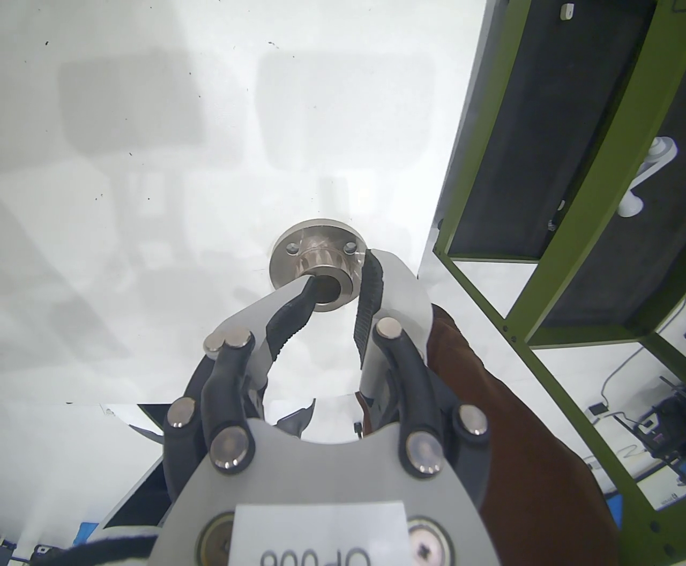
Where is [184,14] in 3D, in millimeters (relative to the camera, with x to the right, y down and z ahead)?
(-52, -92, 82)

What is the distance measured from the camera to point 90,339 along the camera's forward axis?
0.167 metres

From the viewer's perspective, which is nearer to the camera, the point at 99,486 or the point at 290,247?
the point at 290,247

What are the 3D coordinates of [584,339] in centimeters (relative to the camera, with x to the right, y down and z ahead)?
(51.9, 13.0, 49.0)

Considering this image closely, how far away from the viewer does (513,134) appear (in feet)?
1.819

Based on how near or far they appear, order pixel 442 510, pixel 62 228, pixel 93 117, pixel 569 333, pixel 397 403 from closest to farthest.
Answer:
pixel 442 510 < pixel 397 403 < pixel 93 117 < pixel 62 228 < pixel 569 333

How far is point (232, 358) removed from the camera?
3.15 inches

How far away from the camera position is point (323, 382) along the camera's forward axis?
214mm

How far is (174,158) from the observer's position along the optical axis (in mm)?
110

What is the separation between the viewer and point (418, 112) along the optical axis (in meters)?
0.104

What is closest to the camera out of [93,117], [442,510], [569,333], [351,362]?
[442,510]

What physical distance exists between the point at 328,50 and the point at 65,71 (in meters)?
0.102

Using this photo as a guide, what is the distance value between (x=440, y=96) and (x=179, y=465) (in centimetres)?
15.0

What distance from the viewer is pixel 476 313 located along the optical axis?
1089 millimetres

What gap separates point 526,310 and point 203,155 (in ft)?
1.745

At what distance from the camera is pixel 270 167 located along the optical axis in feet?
0.375

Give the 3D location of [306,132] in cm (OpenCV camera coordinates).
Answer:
(-1.1, -6.0, 10.7)

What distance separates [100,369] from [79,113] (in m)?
0.176

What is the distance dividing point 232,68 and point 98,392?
0.833 feet

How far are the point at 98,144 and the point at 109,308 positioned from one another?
0.098 meters

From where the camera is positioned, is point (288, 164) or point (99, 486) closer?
point (288, 164)

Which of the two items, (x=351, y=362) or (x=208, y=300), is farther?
(x=351, y=362)

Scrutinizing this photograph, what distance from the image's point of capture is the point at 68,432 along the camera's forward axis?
1290 mm
